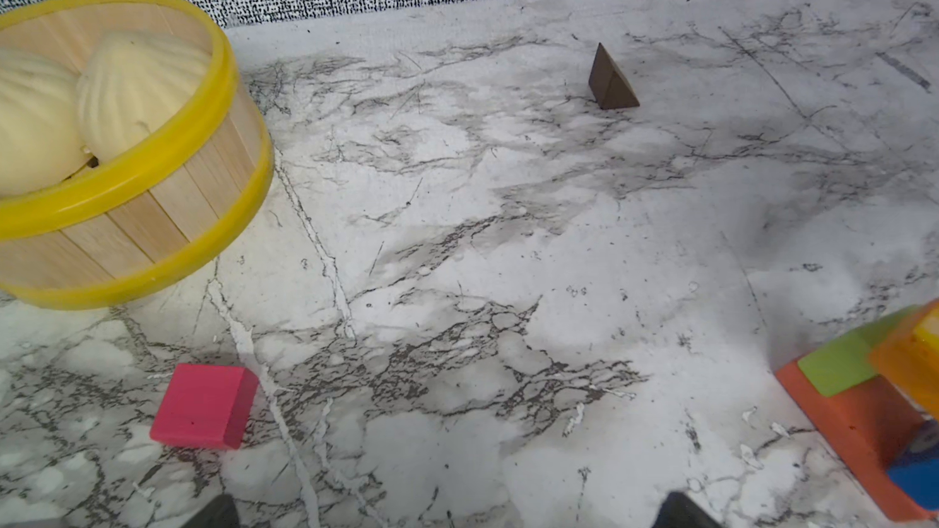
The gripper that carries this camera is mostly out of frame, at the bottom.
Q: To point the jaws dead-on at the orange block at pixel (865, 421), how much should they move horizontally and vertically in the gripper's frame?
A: Move the gripper 0.163 m right and 0.031 m down.
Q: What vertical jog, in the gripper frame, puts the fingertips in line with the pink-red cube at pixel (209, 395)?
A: Move 0.031 m down.
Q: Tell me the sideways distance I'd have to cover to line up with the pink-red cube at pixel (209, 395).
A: About 0.095 m left.
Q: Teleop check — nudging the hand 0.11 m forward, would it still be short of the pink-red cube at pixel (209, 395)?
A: No.
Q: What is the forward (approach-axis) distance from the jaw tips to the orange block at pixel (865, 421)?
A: 0.059 m in the pointing direction.
